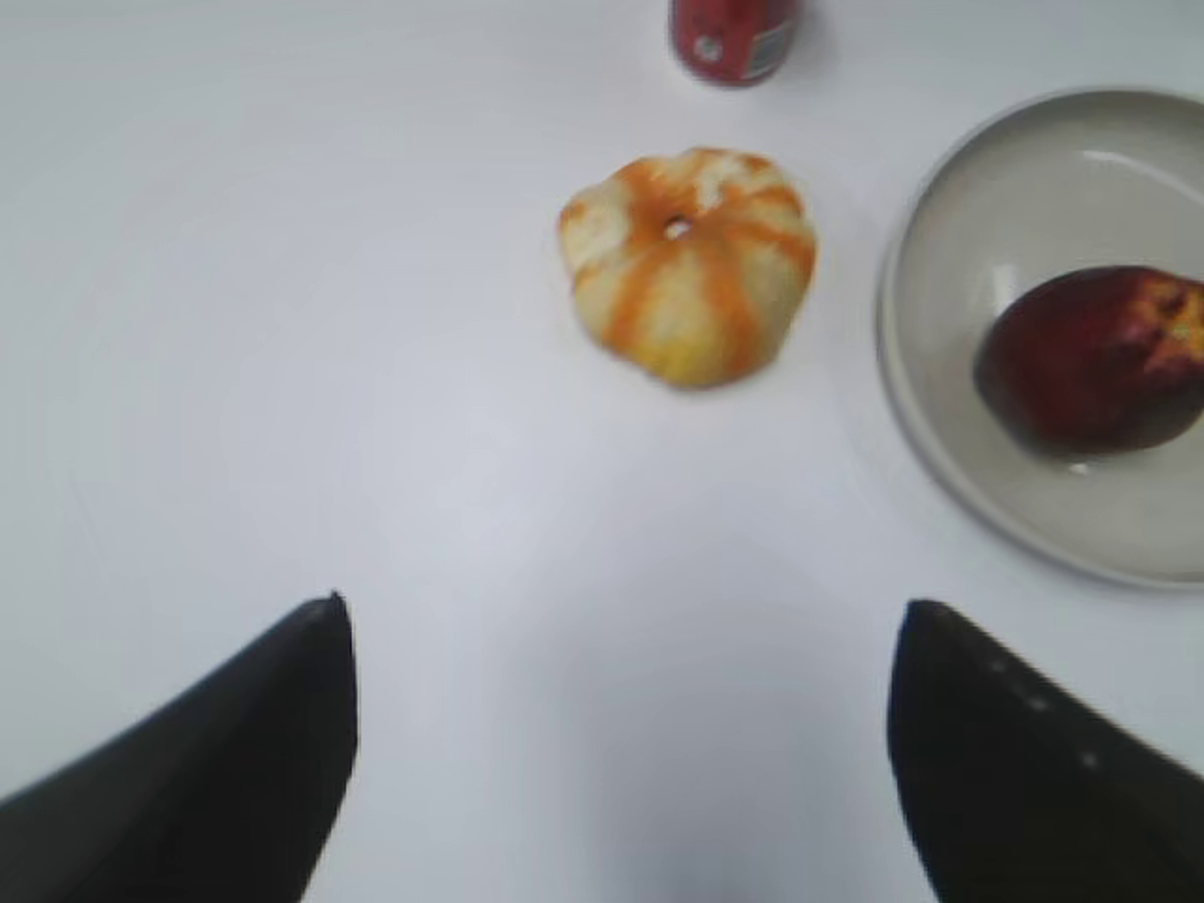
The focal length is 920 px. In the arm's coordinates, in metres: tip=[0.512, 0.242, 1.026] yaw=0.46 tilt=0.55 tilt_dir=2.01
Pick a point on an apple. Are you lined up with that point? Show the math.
Apple: pixel (1088, 367)
Going straight down, the gripper lands at: (599, 614)
Error right in the picture ≈ 0.166 m
Error up in the picture ≈ 0.087 m
Picture right, in the arm's axes = (cos(yaw), sin(yaw)) = (cos(0.46), sin(0.46)) = (0.896, 0.444)
Picture up, in the arm's axes = (-sin(yaw), cos(yaw)) = (-0.444, 0.896)
Move = error right · picture right + error up · picture up = 0.166 · (0.896, 0.444) + 0.087 · (-0.444, 0.896) = (0.110, 0.152) m
New position = tip + move = (0.512, 0.242) + (0.110, 0.152) = (0.622, 0.394) m
Length of the move = √(0.110² + 0.152²) = 0.188 m
Lined up (within 0.02 m)? 0.188 ≥ 0.02, so no
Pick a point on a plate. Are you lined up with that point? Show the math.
Plate: pixel (1080, 179)
Going straight down, the gripper lands at: (599, 614)
Error right in the picture ≈ 0.203 m
Error up in the picture ≈ 0.185 m
Picture right, in the arm's axes = (cos(yaw), sin(yaw)) = (cos(0.46), sin(0.46)) = (0.896, 0.444)
Picture up, in the arm's axes = (-sin(yaw), cos(yaw)) = (-0.444, 0.896)
Move = error right · picture right + error up · picture up = 0.203 · (0.896, 0.444) + 0.185 · (-0.444, 0.896) = (0.100, 0.256) m
New position = tip + move = (0.512, 0.242) + (0.100, 0.256) = (0.612, 0.498) m
Length of the move = √(0.100² + 0.256²) = 0.275 m
Lined up (within 0.02 m)? 0.275 ≥ 0.02, so no
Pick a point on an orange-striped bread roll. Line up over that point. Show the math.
Orange-striped bread roll: pixel (687, 253)
Going straight down, the gripper lands at: (599, 614)
Error right in the picture ≈ 0.031 m
Error up in the picture ≈ 0.135 m
Picture right, in the arm's axes = (cos(yaw), sin(yaw)) = (cos(0.46), sin(0.46)) = (0.896, 0.444)
Picture up, in the arm's axes = (-sin(yaw), cos(yaw)) = (-0.444, 0.896)
Move = error right · picture right + error up · picture up = 0.031 · (0.896, 0.444) + 0.135 · (-0.444, 0.896) = (-0.032, 0.135) m
New position = tip + move = (0.512, 0.242) + (-0.032, 0.135) = (0.480, 0.377) m
Length of the move = √((-0.032)² + 0.135²) = 0.139 m
Lined up to begin with (within 0.02 m)? 0.139 ≥ 0.02, so no
